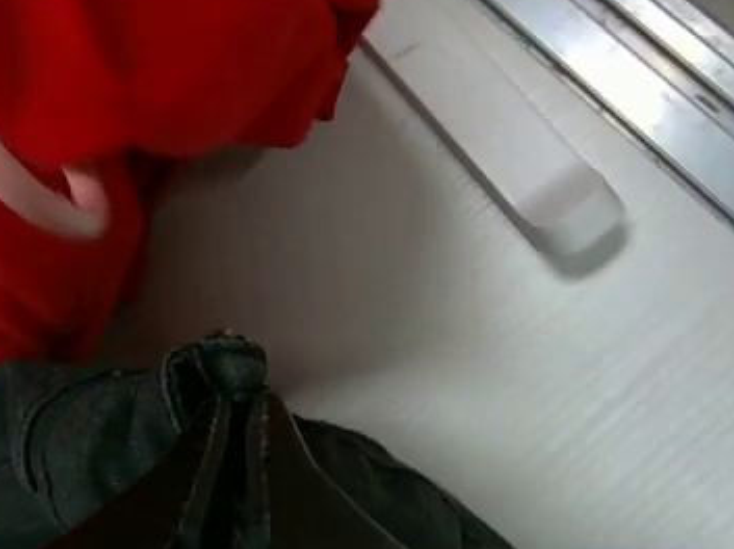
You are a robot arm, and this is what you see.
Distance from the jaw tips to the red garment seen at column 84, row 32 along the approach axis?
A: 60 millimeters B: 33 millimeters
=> B
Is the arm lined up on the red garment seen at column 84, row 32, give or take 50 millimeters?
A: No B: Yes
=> A
